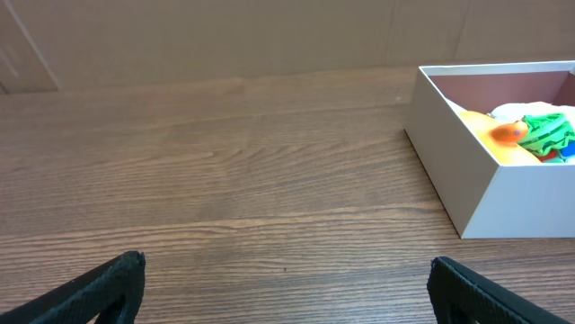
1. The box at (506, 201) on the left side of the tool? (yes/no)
No
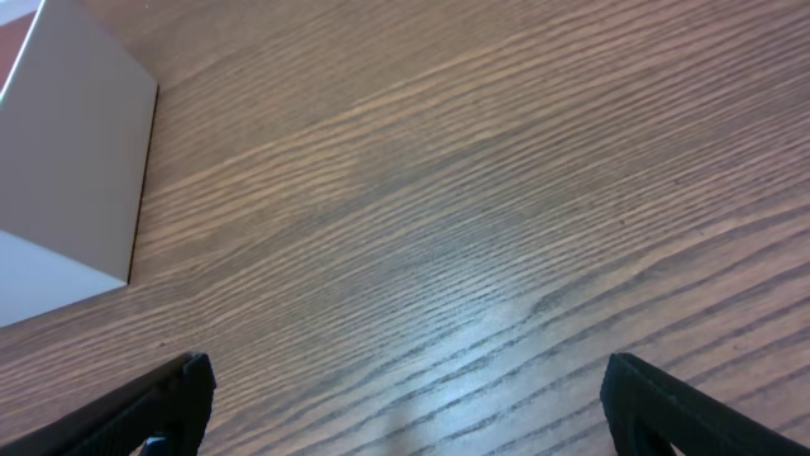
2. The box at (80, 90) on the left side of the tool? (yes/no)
Yes
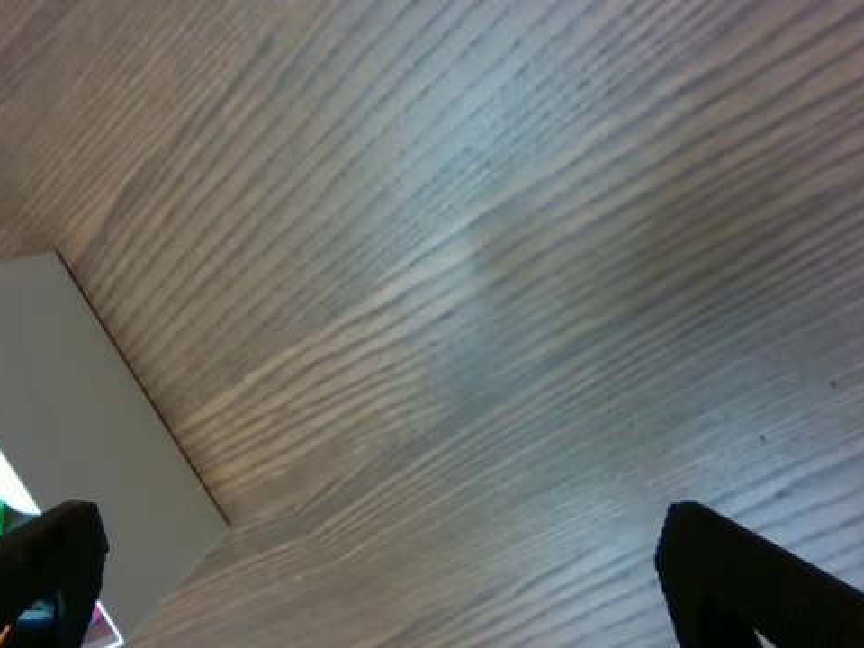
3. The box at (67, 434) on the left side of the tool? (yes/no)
Yes
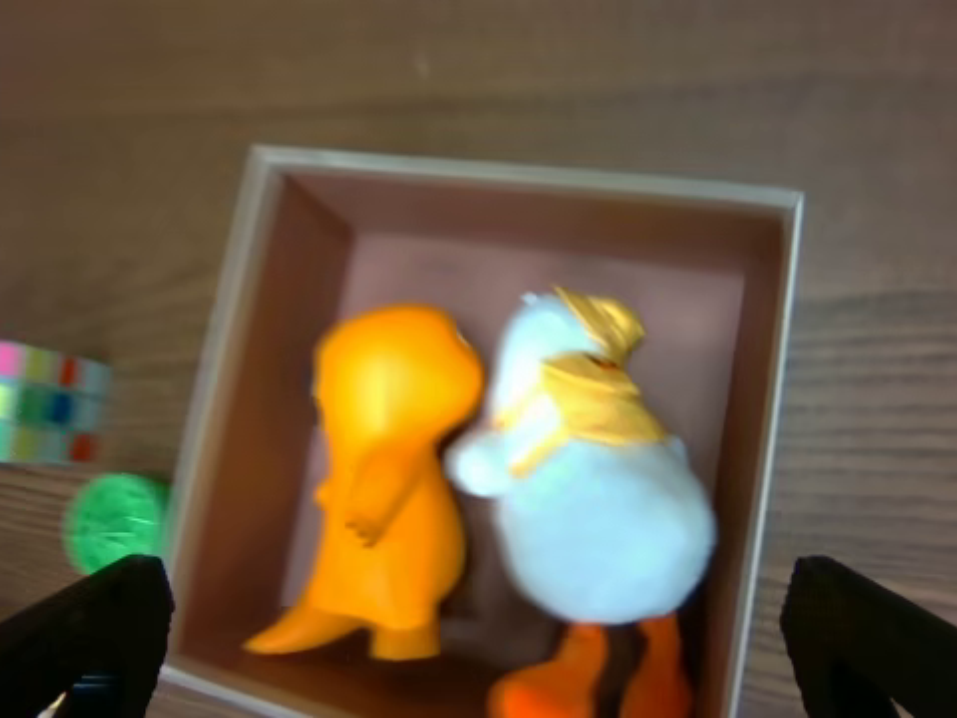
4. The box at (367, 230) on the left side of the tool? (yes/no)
Yes
